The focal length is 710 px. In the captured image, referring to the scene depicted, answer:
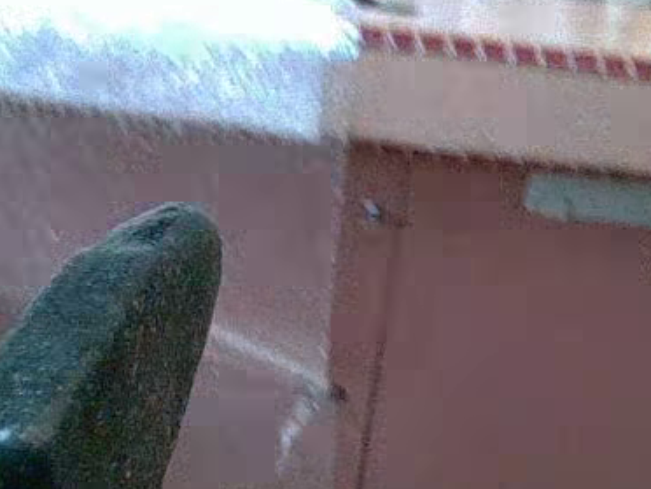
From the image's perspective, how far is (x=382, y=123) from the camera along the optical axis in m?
0.45

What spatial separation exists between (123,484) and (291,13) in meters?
0.38

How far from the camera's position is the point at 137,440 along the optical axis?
0.247 ft

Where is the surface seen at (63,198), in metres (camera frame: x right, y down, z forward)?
(-0.187, -0.034, 0.520)

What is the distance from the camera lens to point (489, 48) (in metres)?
0.43

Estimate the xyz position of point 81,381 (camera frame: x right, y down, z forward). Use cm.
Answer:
(-2.1, 1.2, 6.4)

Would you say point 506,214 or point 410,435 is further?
point 410,435

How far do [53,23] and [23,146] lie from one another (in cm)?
9.5

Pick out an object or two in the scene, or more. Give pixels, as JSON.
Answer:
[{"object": "cabinet doors", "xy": [525, 360]}]

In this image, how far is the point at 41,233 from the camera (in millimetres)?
557

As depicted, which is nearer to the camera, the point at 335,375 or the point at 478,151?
the point at 478,151

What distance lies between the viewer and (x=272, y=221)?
48.8 centimetres

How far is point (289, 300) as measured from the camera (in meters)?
0.53

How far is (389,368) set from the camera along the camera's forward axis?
0.67 metres

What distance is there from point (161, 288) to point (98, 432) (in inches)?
0.74

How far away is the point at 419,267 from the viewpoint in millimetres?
591

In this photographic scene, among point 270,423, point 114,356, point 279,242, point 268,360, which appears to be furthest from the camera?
point 270,423

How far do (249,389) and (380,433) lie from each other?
15.6 cm
